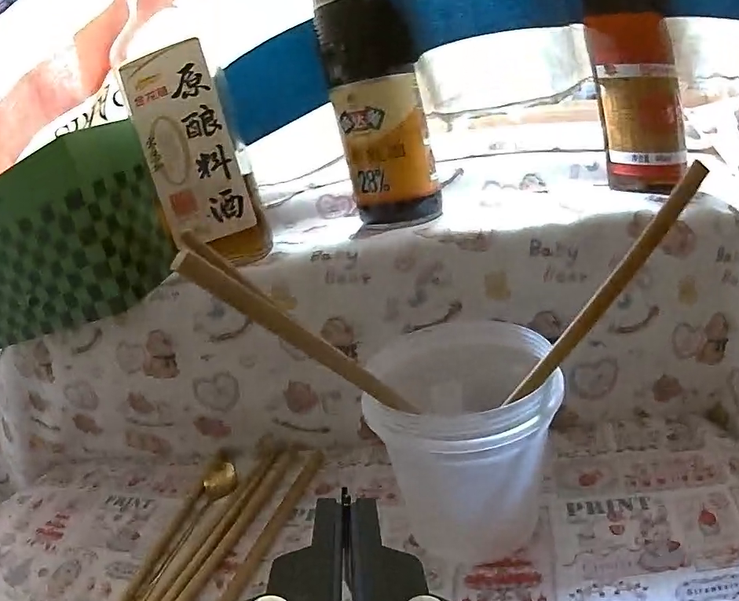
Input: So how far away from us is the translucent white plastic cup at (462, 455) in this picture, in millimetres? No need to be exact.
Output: 188 millimetres.
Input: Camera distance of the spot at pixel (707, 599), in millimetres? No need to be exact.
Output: 160 millimetres.
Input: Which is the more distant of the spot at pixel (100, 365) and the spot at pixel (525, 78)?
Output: The spot at pixel (100, 365).
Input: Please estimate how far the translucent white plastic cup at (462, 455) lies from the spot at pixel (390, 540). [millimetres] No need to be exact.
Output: 104 millimetres.
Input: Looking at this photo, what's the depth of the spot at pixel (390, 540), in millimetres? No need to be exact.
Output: 255 millimetres.
